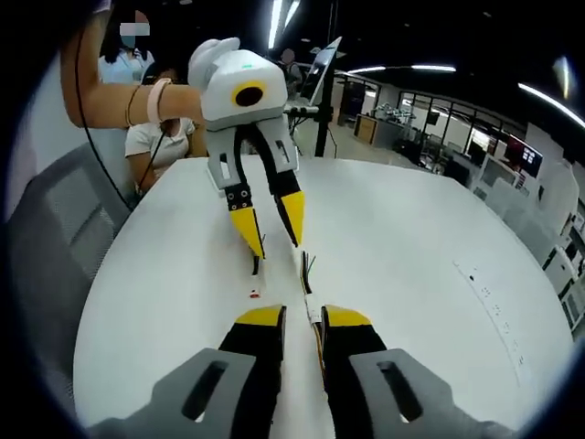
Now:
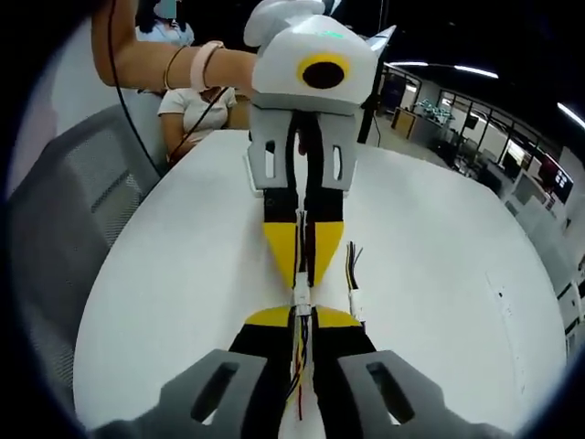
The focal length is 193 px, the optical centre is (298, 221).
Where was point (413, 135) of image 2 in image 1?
[376, 140]
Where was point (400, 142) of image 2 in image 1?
[364, 148]
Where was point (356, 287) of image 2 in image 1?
[309, 292]
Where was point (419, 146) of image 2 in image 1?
[383, 149]
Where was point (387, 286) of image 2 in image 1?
[345, 286]
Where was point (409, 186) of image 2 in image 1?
[366, 190]
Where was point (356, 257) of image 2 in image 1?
[309, 265]
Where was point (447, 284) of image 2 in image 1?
[411, 276]
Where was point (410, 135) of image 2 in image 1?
[374, 140]
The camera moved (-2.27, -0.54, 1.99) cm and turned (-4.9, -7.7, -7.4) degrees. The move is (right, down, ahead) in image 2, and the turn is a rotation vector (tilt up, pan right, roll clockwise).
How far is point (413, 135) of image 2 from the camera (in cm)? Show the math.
In image 1: (376, 140)
Lens distortion: too large to triangulate
Depth ~ 382.3 cm
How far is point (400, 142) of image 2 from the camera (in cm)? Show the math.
In image 1: (364, 148)
Lens distortion: too large to triangulate
Depth ~ 360.4 cm
